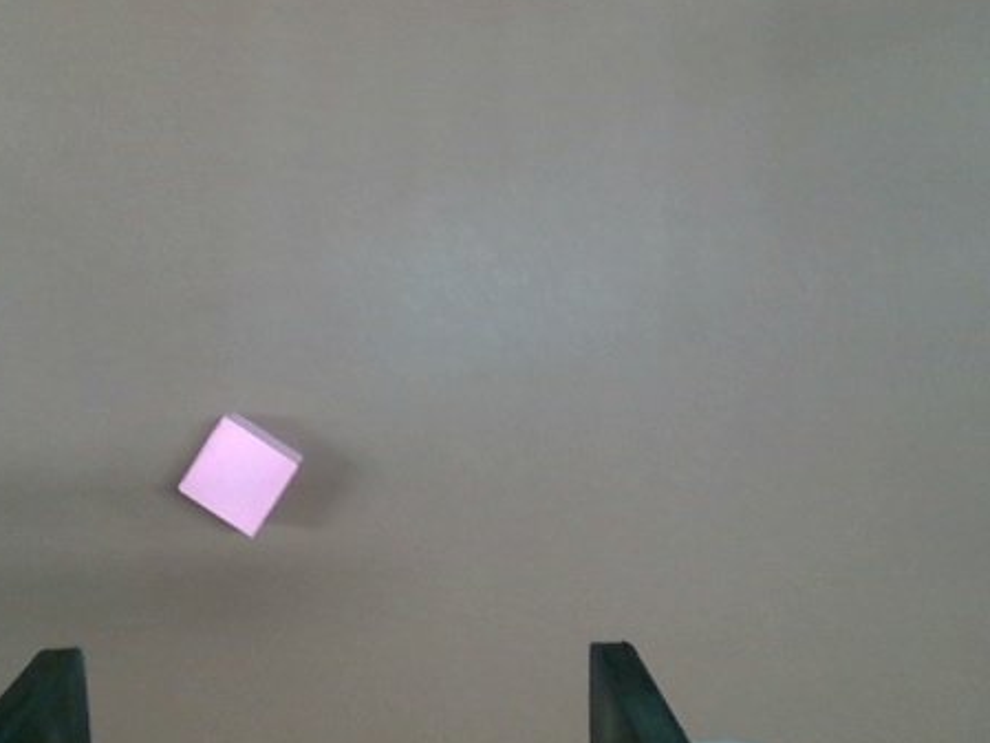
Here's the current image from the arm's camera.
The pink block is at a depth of 59.6 cm.
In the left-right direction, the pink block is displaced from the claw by 9.3 cm to the left.
